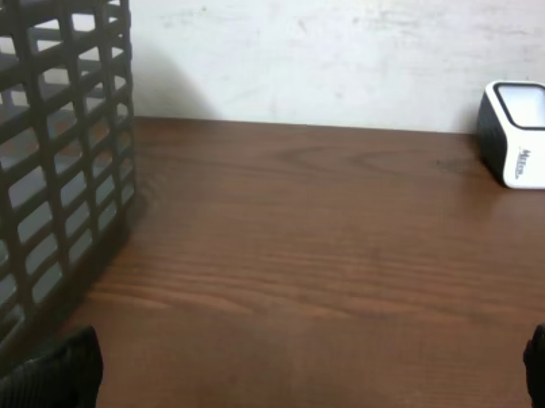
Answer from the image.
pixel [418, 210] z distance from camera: 428 mm
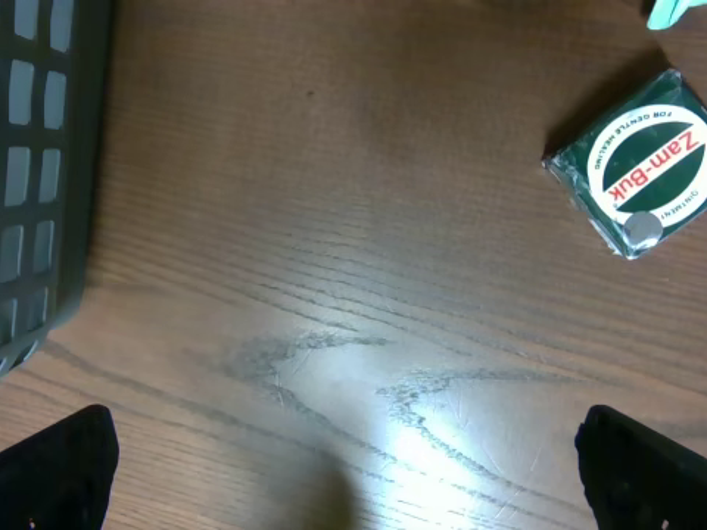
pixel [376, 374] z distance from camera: 281 mm
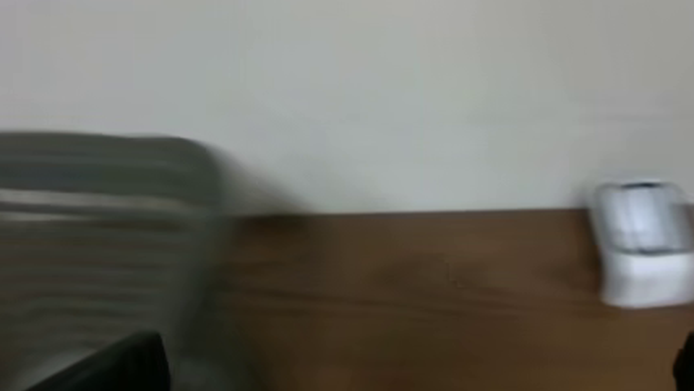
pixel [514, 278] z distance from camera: 592 mm
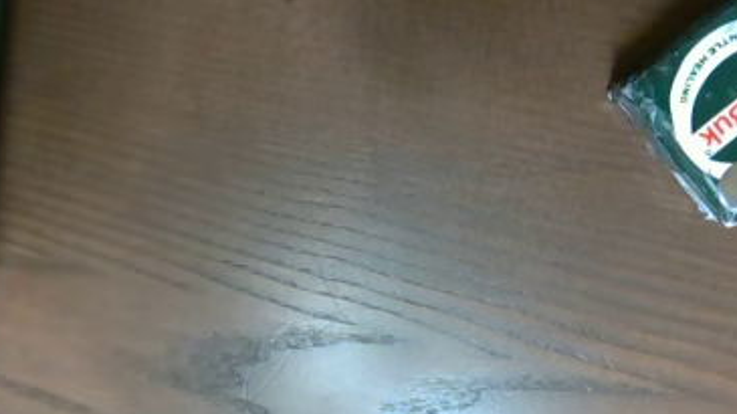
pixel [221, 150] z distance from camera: 274 mm
